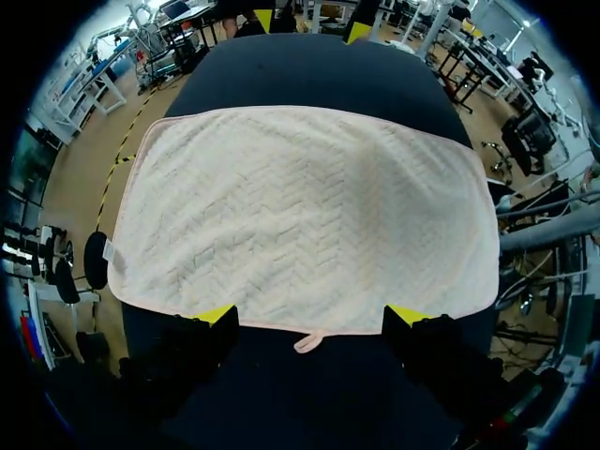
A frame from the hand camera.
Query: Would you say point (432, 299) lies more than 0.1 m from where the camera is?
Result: yep
